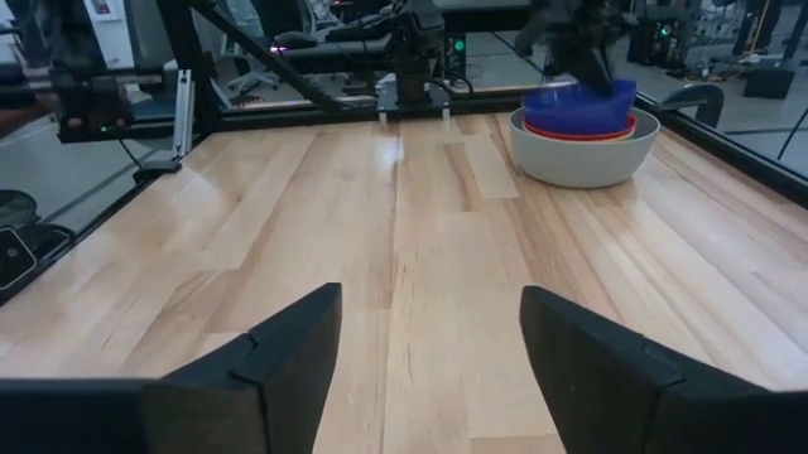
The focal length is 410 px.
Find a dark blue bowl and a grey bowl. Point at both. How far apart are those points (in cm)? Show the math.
Dark blue bowl: pixel (583, 104), depth ≈ 42.9 cm
Grey bowl: pixel (581, 159), depth ≈ 42.2 cm
Offset in the image plane ≈ 6.0 cm
Depth offset = 42.9 − 42.2 = 0.7 cm
Total distance = √(offset in the image plane² + depth offset²) = √(6.0² + 0.7²) = 6.0 cm
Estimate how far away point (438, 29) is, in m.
0.644
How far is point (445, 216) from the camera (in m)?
0.419
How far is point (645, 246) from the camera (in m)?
0.355
